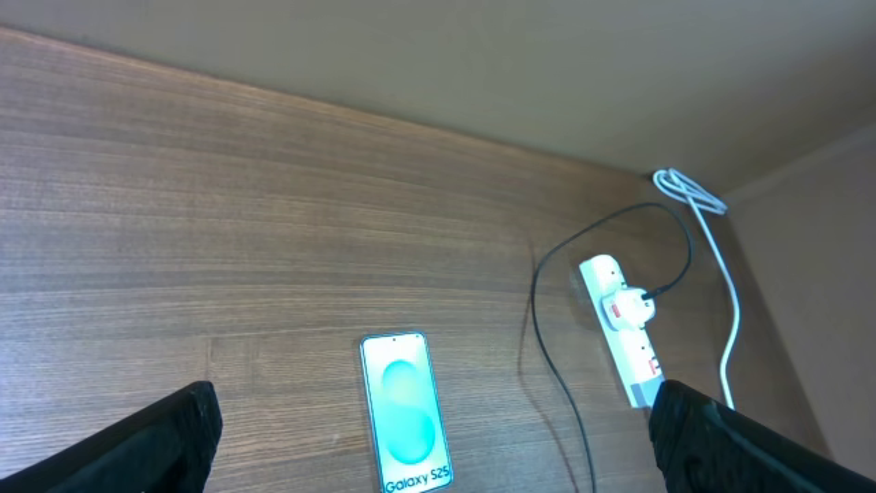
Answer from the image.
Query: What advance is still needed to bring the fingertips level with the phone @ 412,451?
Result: 21.4 centimetres.
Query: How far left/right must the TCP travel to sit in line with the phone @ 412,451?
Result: 2.4 centimetres to the left.
